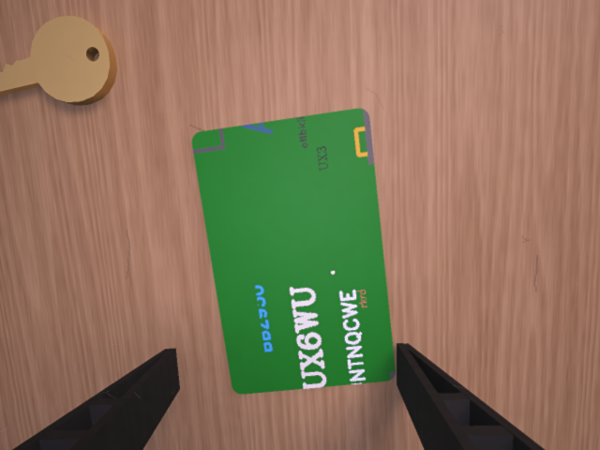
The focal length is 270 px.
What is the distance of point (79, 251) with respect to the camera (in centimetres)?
9.0

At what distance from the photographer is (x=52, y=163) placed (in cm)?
8.7

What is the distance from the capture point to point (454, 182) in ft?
0.27

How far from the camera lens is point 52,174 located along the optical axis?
3.44 inches

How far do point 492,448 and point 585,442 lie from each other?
0.07 meters

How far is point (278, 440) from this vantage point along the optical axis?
0.307ft

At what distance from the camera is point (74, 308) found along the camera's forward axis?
92 mm

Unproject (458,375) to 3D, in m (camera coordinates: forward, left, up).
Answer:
(0.088, -0.051, -0.048)

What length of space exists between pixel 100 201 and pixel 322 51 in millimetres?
83

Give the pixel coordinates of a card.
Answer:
(297,251)

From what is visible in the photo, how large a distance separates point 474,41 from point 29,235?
0.491 ft

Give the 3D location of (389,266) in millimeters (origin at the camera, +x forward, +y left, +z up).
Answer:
(86, -28, -13)

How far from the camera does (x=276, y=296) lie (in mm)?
87

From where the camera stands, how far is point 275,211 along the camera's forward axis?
85 mm

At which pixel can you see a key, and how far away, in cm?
(65, 63), 8.1 cm
